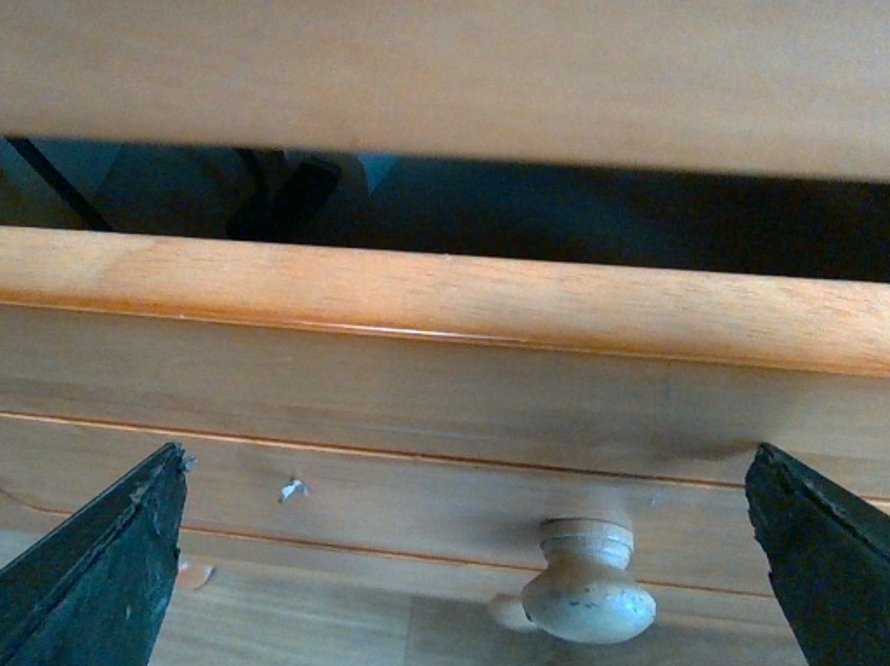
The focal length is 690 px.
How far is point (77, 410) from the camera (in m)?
0.118
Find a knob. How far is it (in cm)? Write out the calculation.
Pixel: (587, 580)
Edges: (571, 641), (578, 517)
Span in the image = √((578 - 571)² + (641 - 517)²) = 124 px
True span ≈ 2.1 cm
Depth = focal length × true span / span in the image = 690 × 2.1 / 124 = 11.7 cm
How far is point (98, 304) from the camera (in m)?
0.089
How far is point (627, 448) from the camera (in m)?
0.099
